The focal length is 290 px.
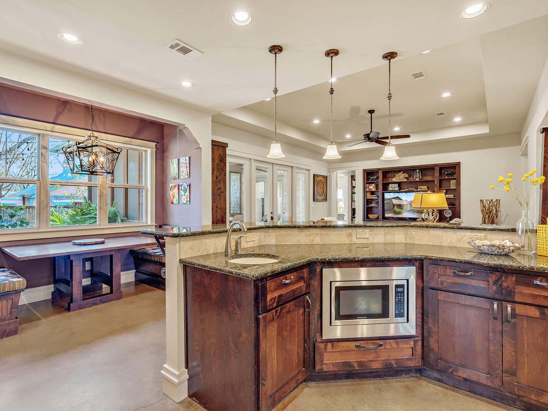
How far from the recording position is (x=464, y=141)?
656 centimetres

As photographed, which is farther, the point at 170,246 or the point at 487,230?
the point at 487,230

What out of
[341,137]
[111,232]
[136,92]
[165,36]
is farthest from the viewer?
[341,137]

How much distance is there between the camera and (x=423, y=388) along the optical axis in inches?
82.7

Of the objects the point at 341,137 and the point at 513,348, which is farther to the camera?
the point at 341,137

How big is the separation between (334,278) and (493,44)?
2.51m

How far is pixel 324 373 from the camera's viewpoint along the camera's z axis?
2132 millimetres

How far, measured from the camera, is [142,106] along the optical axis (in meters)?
3.56

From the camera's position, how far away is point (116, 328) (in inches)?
119

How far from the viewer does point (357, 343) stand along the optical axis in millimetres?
2142

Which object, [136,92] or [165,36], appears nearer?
[165,36]

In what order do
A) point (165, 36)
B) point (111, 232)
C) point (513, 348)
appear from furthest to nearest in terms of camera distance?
point (111, 232) > point (165, 36) > point (513, 348)

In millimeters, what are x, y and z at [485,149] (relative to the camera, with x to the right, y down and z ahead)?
(4461, -1189, 6298)

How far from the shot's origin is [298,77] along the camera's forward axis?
324 cm

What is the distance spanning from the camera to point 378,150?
25.4 feet

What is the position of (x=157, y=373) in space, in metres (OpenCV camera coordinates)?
(-0.91, 1.31, 2.24)

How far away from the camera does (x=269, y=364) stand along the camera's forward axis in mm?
1725

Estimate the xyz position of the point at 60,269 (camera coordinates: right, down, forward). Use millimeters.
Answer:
(-2929, 875, 3897)

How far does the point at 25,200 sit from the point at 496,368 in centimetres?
530

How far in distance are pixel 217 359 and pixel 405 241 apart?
2001mm

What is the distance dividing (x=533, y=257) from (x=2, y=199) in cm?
558

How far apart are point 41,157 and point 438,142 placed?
7.56 meters

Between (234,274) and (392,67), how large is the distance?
3.22 m
